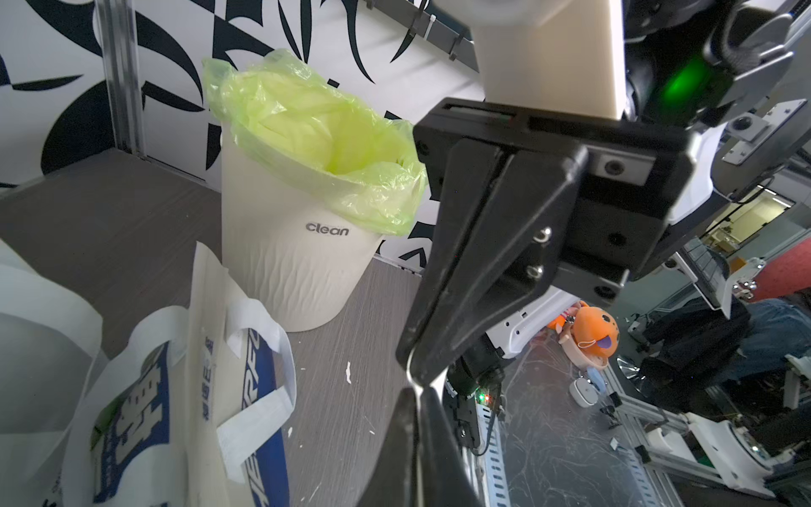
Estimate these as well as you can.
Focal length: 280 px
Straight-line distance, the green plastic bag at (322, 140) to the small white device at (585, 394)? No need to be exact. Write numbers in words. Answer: seventy-five centimetres
